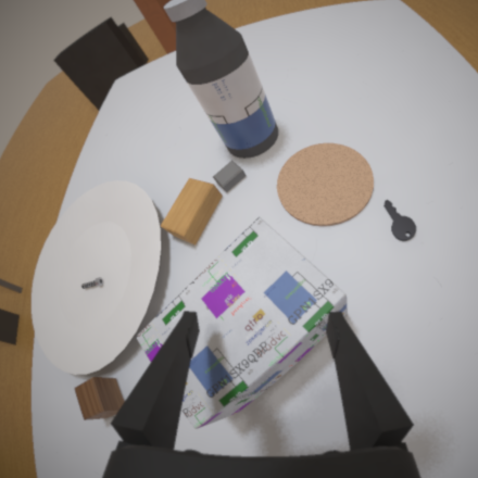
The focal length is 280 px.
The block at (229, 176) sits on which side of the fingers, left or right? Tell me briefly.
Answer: Left, no doubt.
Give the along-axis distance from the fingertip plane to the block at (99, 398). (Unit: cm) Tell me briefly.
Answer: The block at (99, 398) is 1.5cm ahead.
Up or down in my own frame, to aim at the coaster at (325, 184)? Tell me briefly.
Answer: In the picture, up.
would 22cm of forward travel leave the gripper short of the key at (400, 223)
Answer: No
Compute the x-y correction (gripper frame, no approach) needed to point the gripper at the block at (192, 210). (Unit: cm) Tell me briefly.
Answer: The offset is 6.3cm left and 1.5cm up.
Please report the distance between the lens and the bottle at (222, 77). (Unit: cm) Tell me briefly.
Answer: Approximately 19.9cm.
